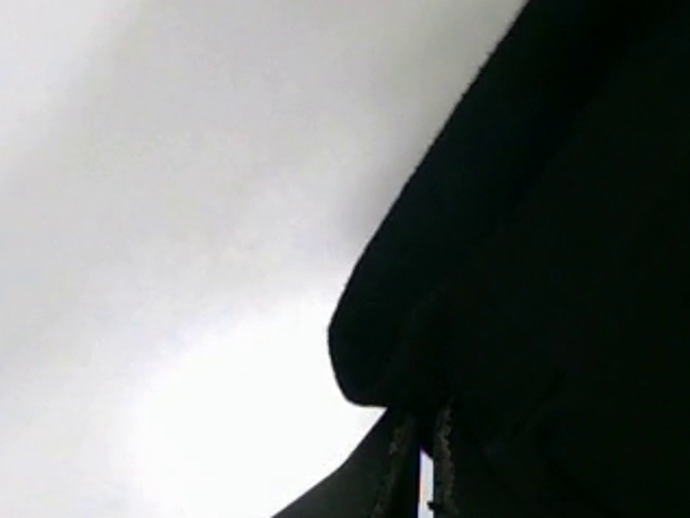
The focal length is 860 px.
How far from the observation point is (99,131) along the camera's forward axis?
0.31m

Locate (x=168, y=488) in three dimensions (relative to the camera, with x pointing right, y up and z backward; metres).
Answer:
(-0.064, -0.084, -0.318)

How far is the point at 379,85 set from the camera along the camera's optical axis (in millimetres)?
295

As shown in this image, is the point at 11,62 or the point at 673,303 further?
the point at 11,62

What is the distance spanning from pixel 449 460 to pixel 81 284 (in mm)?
232

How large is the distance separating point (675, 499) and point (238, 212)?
0.19 metres

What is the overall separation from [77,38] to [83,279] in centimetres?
8.3

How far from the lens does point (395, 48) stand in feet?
0.96

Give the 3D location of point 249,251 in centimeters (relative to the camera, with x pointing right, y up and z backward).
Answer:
(-3.2, 0.2, -30.7)

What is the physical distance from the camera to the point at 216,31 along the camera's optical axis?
302 millimetres

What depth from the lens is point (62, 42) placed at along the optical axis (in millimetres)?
309

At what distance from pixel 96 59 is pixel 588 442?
0.21 meters

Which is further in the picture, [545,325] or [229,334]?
[229,334]

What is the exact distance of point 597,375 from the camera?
0.945ft

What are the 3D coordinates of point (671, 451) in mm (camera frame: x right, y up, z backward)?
(116, -68, -289)

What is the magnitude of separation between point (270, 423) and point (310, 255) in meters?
0.06

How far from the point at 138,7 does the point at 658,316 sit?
205 mm

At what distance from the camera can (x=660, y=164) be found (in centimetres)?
27.6

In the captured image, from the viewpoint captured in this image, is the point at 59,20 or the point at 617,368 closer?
the point at 617,368

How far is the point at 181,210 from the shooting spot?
1.013 ft

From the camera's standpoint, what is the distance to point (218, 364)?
312 mm
